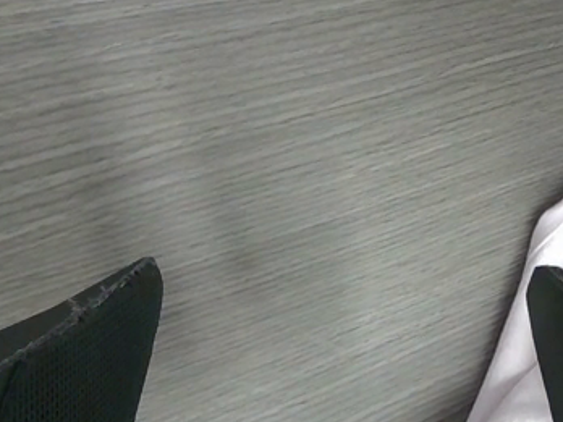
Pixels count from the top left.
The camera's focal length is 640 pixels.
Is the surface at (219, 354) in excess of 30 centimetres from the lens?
No

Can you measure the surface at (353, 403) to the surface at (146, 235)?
9.9 centimetres

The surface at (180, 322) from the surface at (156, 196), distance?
4.4 centimetres

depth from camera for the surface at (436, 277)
25.1 centimetres

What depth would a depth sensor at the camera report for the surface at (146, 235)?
22.0 centimetres

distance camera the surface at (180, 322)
22.2 centimetres

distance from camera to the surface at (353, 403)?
24.0 centimetres

